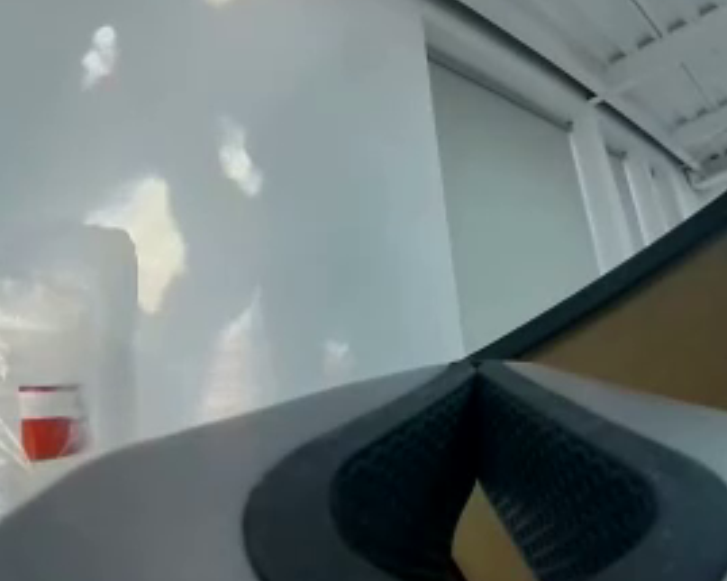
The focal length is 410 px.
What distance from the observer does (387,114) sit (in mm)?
1345

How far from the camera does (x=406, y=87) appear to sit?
1.420 m

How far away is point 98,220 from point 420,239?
0.899 m

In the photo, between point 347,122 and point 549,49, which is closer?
point 347,122

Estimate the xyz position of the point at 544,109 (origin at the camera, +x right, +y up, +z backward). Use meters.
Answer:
(1.197, 1.197, -2.354)

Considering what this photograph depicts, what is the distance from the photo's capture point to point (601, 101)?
254.4cm

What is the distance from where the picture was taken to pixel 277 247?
1063mm

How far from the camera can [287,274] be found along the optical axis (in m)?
1.069

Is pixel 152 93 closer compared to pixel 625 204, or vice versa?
pixel 152 93

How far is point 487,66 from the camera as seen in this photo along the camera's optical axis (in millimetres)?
1926

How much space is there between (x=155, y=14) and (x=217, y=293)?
0.757 m

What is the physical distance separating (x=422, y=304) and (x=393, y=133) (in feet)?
1.939

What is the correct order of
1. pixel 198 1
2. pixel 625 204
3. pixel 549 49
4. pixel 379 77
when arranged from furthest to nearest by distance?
1. pixel 625 204
2. pixel 549 49
3. pixel 379 77
4. pixel 198 1

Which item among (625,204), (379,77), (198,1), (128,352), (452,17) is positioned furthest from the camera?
(625,204)

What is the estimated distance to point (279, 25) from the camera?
114.4 cm

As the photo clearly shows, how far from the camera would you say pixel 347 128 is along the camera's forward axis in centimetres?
123.6

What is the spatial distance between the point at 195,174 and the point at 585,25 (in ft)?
7.814

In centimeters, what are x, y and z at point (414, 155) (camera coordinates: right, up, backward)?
(17.1, 47.4, -138.3)

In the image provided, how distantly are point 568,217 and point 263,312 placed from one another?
2023mm

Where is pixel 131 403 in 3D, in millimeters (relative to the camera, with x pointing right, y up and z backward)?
(-470, -242, -840)

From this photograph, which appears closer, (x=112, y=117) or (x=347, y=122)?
(x=112, y=117)

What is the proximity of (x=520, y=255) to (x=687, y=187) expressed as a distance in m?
3.703

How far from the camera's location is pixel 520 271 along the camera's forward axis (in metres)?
1.880
